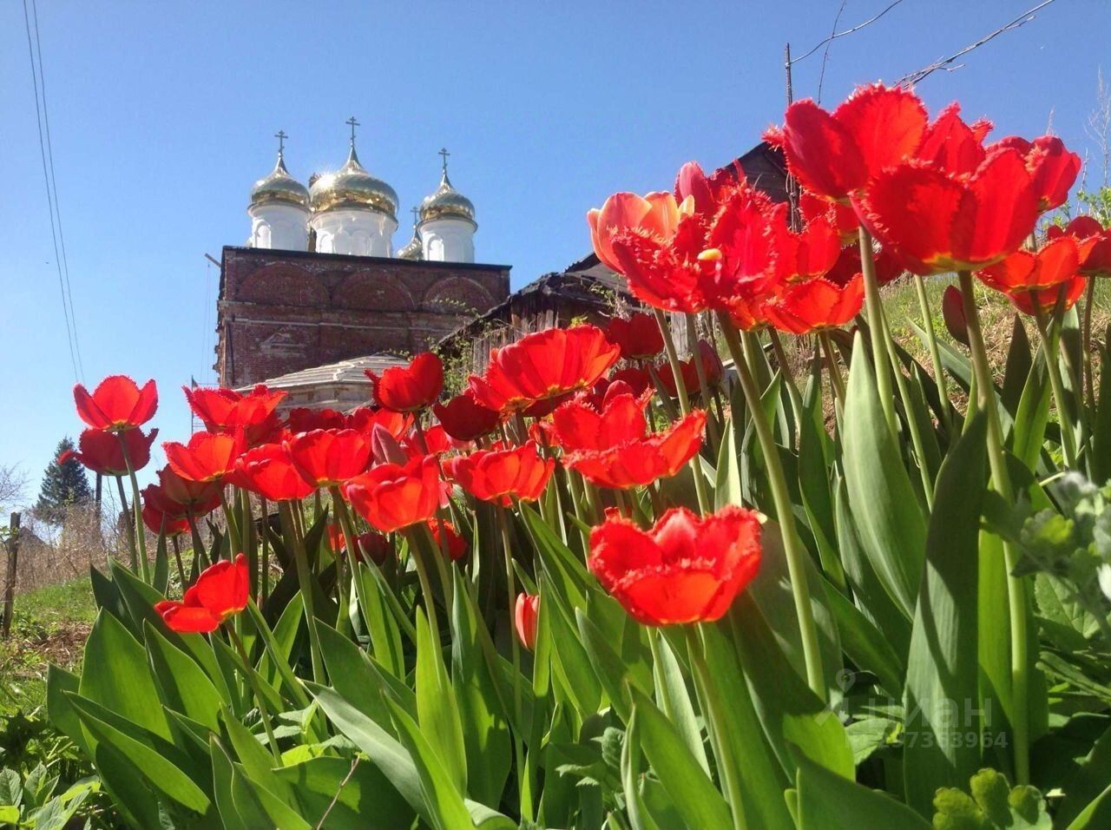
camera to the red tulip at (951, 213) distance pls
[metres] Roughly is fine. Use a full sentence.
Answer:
The estimated depth of the red tulip at (951, 213) from the camera is 0.77 meters.
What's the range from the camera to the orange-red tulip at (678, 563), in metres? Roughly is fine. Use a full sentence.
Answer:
Judging by eye, the orange-red tulip at (678, 563) is 0.77 meters from the camera.
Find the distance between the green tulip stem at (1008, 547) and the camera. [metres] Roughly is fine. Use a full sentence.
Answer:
The range from the camera to the green tulip stem at (1008, 547) is 0.78 meters.
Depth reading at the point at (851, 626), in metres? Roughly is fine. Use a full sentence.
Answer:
In camera coordinates, the point at (851, 626) has a depth of 0.80 meters.
